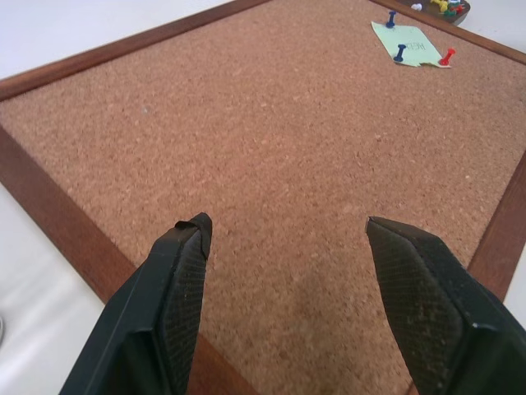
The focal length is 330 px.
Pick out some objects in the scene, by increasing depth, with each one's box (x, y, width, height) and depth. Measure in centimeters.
- cork board: [0, 0, 526, 394], 20.5 cm
- green paper note: [371, 22, 79, 46], 28.4 cm

